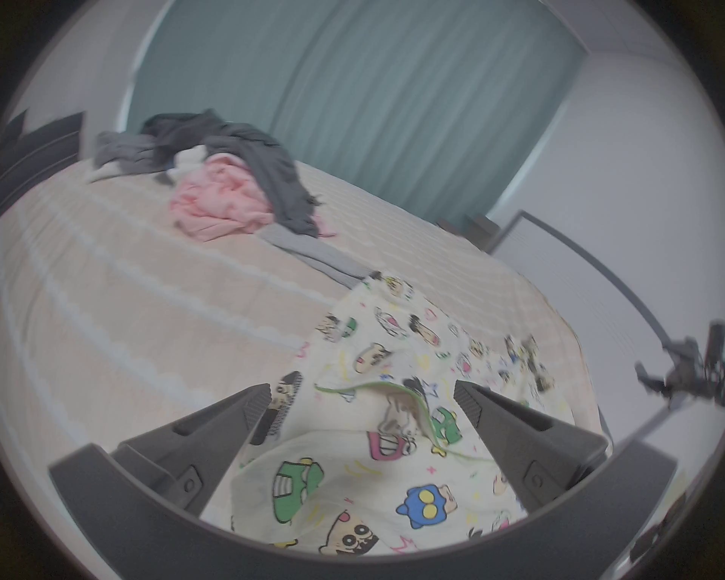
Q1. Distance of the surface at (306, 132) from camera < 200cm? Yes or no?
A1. Yes

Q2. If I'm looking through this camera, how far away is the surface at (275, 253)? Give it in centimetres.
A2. 27.5cm

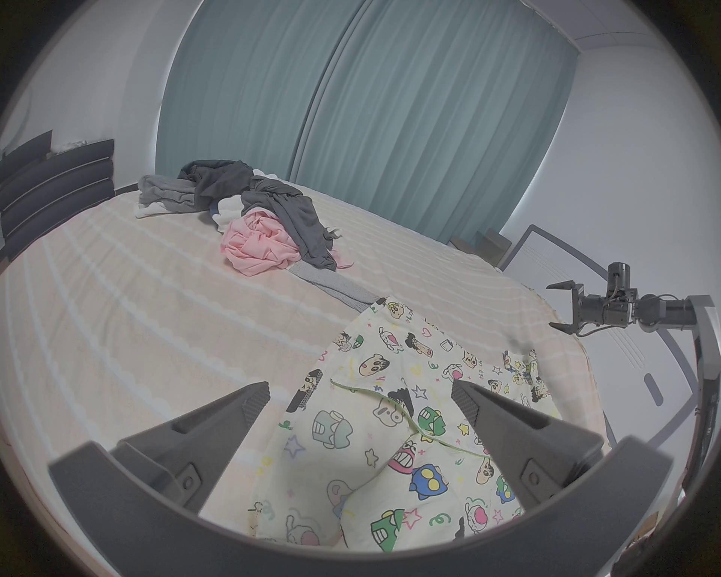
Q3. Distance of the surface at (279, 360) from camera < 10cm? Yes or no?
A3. No

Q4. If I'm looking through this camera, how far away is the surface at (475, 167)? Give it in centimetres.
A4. 116.1cm

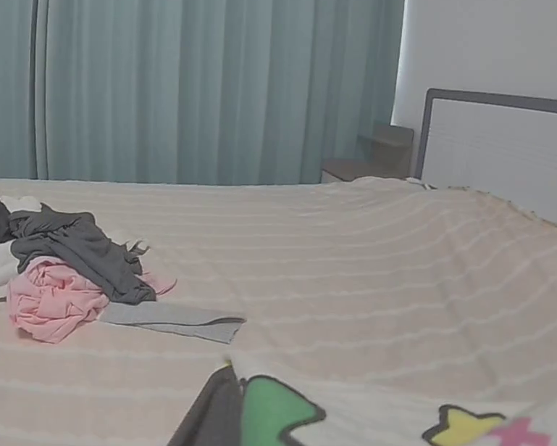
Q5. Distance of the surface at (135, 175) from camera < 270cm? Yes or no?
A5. Yes

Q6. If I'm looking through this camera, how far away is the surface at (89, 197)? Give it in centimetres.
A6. 112.7cm

